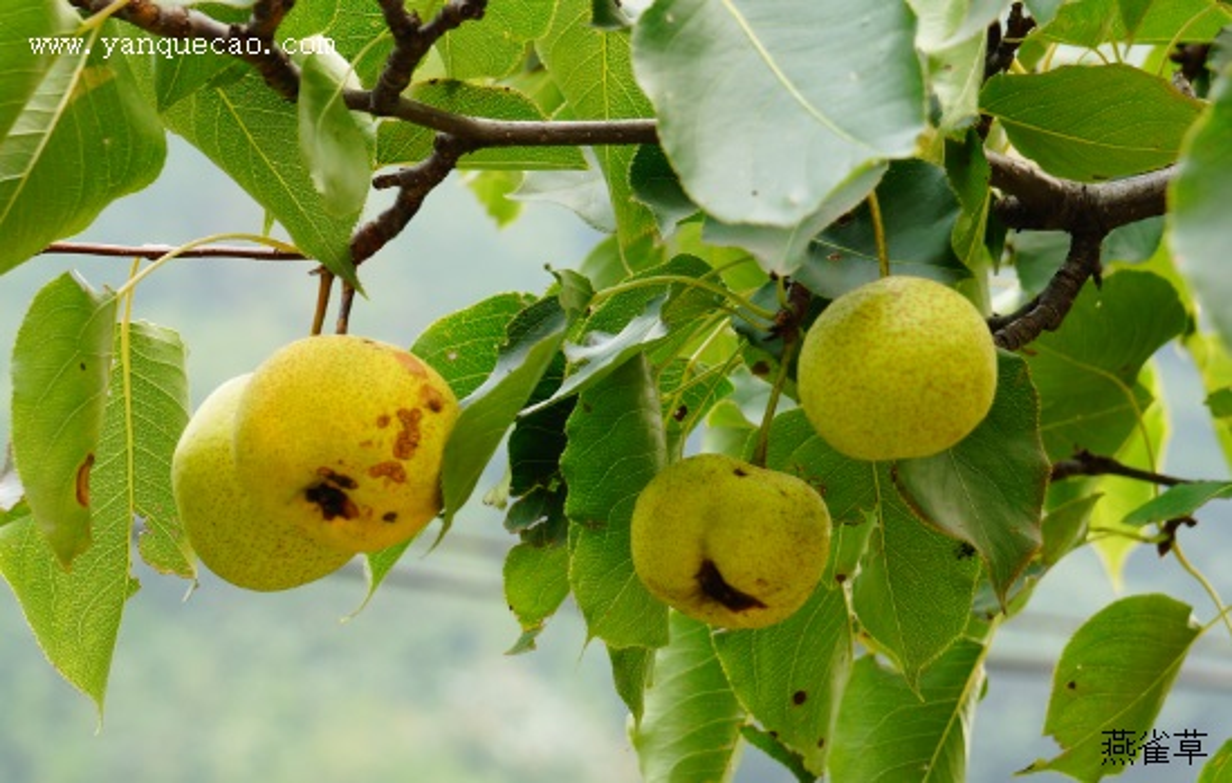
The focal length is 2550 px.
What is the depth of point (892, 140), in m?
0.600
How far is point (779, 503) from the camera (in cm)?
72.4
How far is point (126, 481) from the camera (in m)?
0.848
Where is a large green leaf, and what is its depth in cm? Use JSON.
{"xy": [609, 503], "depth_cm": 77.7}
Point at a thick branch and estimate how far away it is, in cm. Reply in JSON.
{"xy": [1073, 198], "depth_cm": 85.9}
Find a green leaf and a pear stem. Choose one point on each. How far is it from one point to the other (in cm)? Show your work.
Green leaf: at (61, 407), depth ≈ 76.5 cm
Pear stem: at (878, 234), depth ≈ 74.2 cm
Difference in the image plane ≈ 24.8 cm
Depth difference = 76.5 - 74.2 = 2.3 cm
Total distance = √(difference in the image plane² + depth difference²) = √(24.8² + 2.3²) = 24.9 cm
